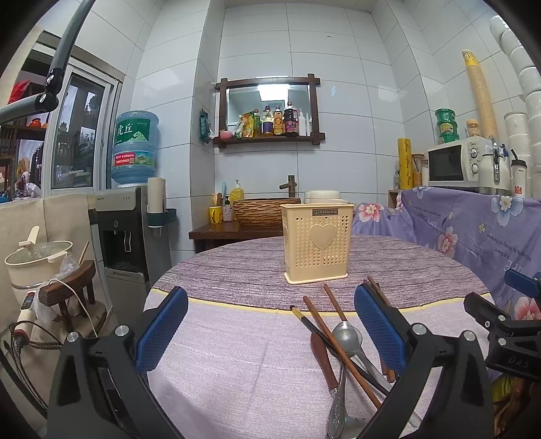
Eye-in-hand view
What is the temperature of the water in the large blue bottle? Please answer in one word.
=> Unknown
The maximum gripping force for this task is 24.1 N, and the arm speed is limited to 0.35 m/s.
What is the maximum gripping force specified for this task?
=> The maximum gripping force specified is 24.1 N.
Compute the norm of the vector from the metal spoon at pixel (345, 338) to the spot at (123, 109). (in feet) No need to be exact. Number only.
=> 5
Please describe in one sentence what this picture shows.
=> The picture shows a kitchen-like room with pale tiled walls, in which black gripper fingers are positioned near a rounded table holding several utensils and a plastic basket, with shelves, a water dispenser and a microwave around it.
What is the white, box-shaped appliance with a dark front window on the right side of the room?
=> A microwave oven
